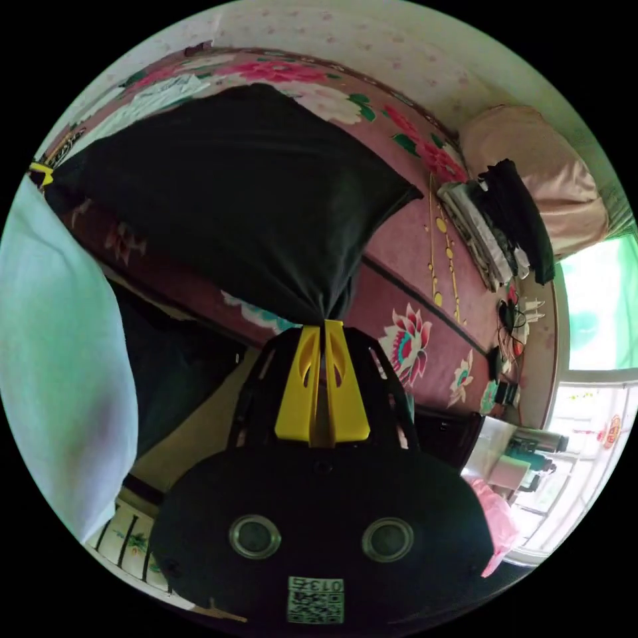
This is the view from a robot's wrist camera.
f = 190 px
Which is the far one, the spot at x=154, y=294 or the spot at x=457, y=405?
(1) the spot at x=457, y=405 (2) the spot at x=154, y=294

(1) the spot at x=457, y=405

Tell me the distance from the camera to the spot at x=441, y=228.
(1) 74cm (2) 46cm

(2) 46cm

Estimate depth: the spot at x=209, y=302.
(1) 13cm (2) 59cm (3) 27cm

(3) 27cm

